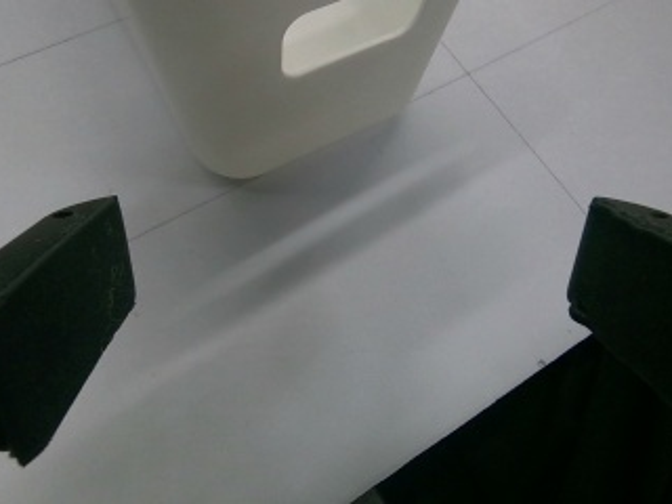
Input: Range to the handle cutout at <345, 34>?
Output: Maybe 18.9 centimeters.
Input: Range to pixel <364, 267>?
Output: Maybe 15.8 centimeters.
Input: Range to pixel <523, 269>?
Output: Maybe 16.3 centimeters.
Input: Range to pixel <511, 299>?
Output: Maybe 15.9 centimeters.
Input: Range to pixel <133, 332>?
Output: Maybe 14.4 centimeters.
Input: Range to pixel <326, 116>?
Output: Maybe 14.4 centimeters.
